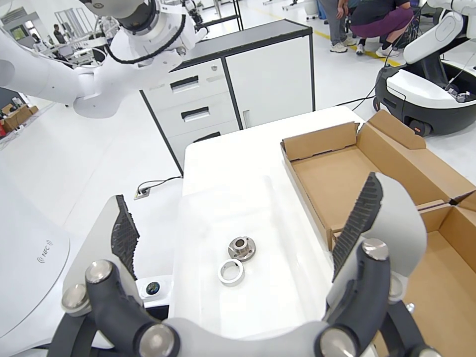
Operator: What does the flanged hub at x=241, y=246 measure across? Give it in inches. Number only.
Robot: 2.1
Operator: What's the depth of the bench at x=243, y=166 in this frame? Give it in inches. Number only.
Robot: 27.9
